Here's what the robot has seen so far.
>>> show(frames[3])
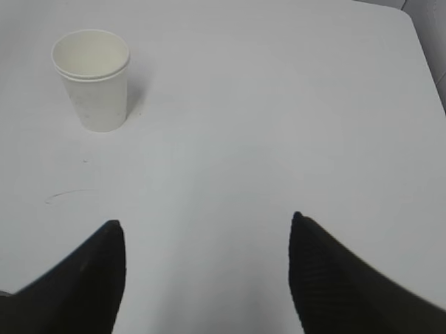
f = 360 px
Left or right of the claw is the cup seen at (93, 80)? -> Left
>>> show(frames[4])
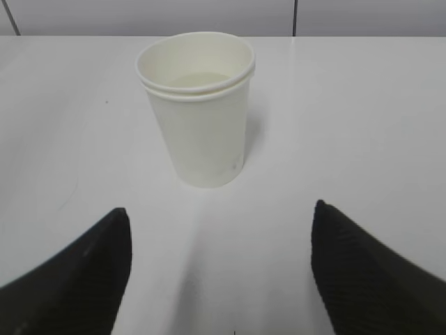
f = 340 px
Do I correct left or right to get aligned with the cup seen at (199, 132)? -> Left
